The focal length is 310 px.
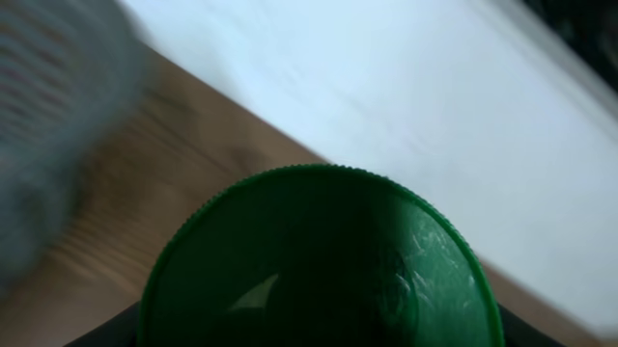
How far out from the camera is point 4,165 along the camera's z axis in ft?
1.06

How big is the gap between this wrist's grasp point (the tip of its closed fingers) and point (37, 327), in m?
0.37

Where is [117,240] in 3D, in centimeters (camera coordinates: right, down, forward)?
(-23.7, 8.1, 37.9)

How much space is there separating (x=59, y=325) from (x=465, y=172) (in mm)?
607

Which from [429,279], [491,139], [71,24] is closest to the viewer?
[429,279]

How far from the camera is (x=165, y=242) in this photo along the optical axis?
1.335ft

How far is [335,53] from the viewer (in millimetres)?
457

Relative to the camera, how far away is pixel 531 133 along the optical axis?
0.47 metres

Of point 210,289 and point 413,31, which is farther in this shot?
point 413,31

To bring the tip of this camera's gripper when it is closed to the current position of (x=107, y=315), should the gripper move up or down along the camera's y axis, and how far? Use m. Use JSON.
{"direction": "down", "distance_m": 0.123}

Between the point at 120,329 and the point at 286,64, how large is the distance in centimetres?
47.4

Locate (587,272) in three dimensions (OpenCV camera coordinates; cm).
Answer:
(60.8, 21.7, 68.4)

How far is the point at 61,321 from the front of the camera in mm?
321

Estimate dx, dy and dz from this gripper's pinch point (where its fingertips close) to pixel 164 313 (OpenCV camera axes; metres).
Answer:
(-0.028, -0.006, -0.034)

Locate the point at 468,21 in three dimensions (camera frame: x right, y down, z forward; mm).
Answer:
(194, -188, 384)

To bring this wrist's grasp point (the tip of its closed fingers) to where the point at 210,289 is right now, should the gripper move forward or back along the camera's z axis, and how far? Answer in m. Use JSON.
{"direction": "back", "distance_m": 0.034}

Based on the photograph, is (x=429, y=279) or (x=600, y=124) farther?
(x=600, y=124)

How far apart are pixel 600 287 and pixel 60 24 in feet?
3.39

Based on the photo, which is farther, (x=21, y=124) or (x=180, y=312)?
(x=21, y=124)

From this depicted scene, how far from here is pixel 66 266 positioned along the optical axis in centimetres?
34.3

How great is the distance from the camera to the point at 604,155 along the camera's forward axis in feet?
1.54

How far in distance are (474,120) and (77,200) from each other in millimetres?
556

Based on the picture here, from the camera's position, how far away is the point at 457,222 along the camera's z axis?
0.67 meters

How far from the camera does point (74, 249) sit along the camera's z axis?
1.160 ft

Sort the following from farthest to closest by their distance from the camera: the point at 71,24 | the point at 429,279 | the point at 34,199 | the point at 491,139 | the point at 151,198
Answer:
the point at 491,139
the point at 151,198
the point at 34,199
the point at 71,24
the point at 429,279

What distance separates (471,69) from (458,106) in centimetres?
6.0

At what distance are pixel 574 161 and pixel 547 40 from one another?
8.31 inches
